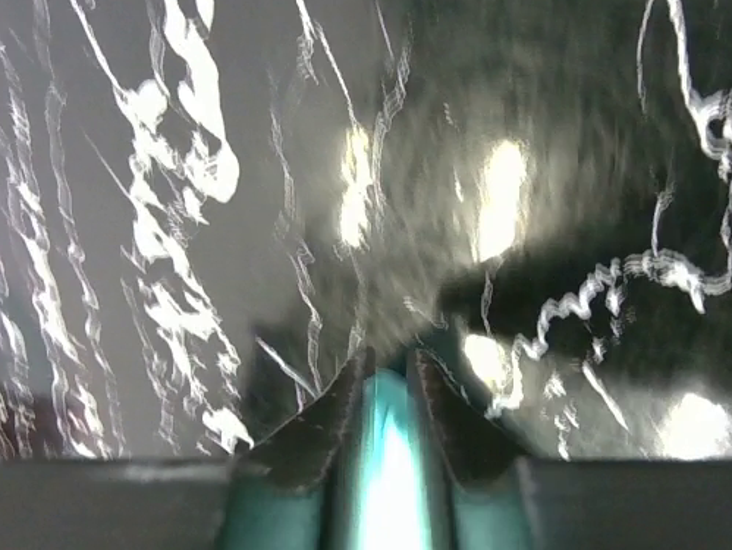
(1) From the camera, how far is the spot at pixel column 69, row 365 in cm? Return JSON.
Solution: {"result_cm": 31.1}
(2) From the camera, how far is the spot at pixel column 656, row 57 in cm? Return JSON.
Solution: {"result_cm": 10.9}
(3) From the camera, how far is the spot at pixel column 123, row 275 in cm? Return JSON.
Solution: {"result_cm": 24.9}
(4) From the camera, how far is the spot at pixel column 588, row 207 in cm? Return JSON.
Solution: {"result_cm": 12.6}
